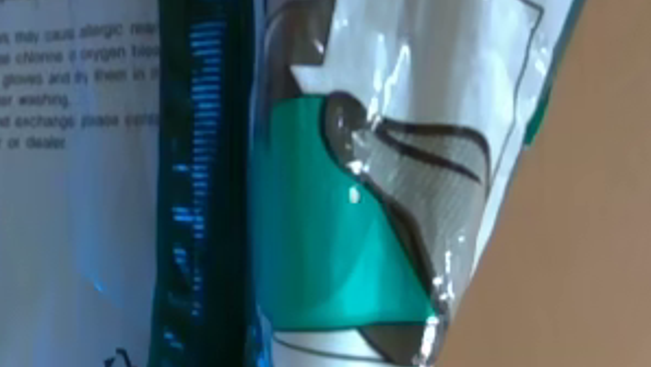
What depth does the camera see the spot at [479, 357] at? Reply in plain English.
Close to 26.9cm.
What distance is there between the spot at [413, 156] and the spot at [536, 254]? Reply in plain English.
Somewhere around 19.7cm.
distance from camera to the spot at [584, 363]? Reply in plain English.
27.6cm, roughly.
